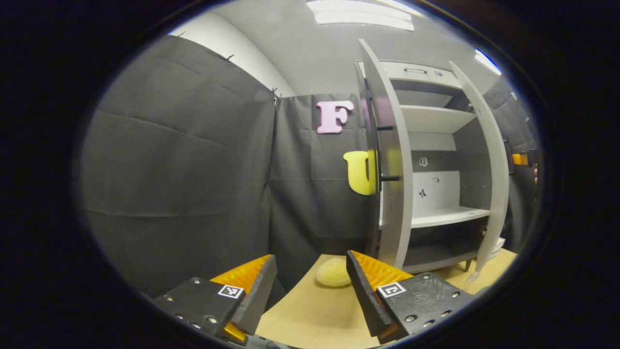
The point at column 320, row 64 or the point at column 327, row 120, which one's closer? The point at column 327, row 120
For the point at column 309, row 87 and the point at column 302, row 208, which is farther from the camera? The point at column 309, row 87
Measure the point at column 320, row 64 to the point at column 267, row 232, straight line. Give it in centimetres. 266.5 cm
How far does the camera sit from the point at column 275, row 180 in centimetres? 102.2 cm
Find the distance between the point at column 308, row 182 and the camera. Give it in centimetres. 98.1 cm
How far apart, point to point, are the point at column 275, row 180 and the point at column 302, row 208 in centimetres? 27.6 cm
